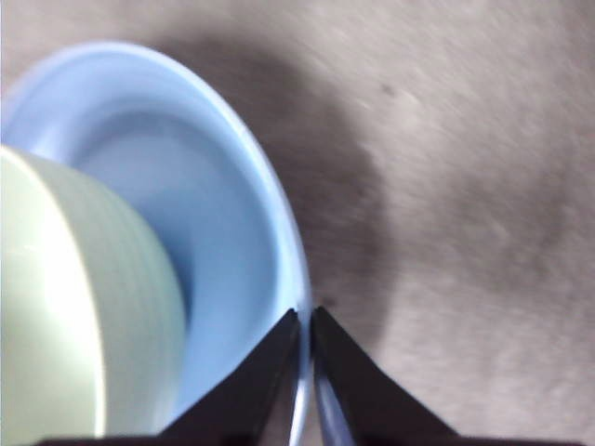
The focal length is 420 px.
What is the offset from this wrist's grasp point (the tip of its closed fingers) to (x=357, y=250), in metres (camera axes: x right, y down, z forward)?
(0.019, -0.019, 0.032)

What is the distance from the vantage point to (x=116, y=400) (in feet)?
0.364

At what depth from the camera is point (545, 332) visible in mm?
132

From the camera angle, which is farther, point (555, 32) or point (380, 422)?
point (555, 32)

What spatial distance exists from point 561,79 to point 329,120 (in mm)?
76

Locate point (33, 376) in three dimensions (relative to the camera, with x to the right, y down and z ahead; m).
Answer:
(-0.118, 0.068, 0.183)

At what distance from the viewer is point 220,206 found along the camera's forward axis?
16.0cm

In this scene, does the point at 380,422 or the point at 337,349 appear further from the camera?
the point at 337,349

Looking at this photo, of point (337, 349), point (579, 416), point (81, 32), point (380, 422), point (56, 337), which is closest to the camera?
point (380, 422)

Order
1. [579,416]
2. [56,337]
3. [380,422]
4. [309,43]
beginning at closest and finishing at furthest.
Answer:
[380,422]
[579,416]
[309,43]
[56,337]

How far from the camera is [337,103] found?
159 millimetres

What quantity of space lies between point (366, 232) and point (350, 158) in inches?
1.12

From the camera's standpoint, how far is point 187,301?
0.164 meters

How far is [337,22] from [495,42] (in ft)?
0.187

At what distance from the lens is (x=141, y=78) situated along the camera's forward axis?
0.540ft

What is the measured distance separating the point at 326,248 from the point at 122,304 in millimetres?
74

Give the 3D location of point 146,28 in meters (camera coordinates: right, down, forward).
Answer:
(-0.074, -0.091, 0.197)

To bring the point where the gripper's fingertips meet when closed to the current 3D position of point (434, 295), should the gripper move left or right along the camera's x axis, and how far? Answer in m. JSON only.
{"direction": "right", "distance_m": 0.044}

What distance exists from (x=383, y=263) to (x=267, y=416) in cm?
8.8

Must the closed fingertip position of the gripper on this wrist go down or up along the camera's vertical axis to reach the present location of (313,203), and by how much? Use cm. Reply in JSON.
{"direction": "up", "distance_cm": 3.7}

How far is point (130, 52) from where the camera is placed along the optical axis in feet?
0.527

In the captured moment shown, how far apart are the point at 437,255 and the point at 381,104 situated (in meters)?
0.058

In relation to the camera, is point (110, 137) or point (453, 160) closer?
point (453, 160)

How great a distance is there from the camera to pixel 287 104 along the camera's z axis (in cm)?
16.7

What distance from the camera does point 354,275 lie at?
156 millimetres

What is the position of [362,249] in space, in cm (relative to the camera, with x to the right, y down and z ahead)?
(2.1, 1.0, 15.5)

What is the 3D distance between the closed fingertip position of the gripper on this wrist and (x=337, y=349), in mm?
30
